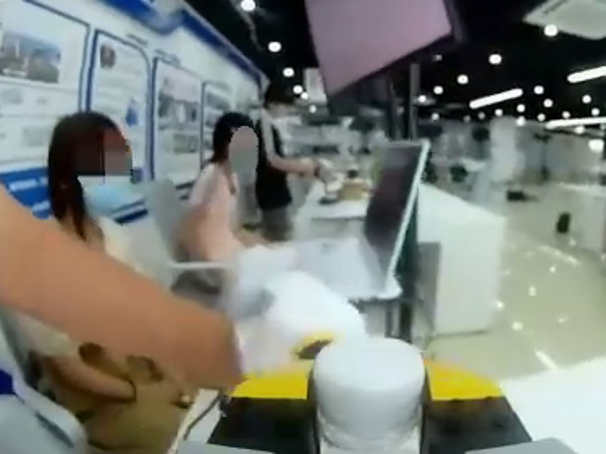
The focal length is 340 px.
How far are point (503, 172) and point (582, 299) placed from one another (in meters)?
3.215

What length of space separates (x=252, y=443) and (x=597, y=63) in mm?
5429

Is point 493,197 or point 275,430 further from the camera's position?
point 493,197

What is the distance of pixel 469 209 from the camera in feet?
6.529

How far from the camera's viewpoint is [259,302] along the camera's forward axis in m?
0.192

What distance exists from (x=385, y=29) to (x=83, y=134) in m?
0.623

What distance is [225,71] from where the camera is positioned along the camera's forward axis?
149.04 inches

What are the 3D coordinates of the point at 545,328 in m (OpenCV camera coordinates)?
(1.618, 0.729, 1.844)

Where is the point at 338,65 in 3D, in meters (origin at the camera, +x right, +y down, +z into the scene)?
(0.071, -0.374, 0.731)

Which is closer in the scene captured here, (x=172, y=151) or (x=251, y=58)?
(x=172, y=151)

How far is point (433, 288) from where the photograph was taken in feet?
6.098

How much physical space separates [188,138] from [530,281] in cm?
346.0

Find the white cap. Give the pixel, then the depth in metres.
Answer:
[367,393], 0.088 metres

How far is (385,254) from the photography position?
0.570 meters

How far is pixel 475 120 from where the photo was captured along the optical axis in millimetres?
4652

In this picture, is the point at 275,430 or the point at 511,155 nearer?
the point at 275,430

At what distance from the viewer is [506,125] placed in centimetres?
458.2

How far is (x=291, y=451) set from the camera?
0.064 m
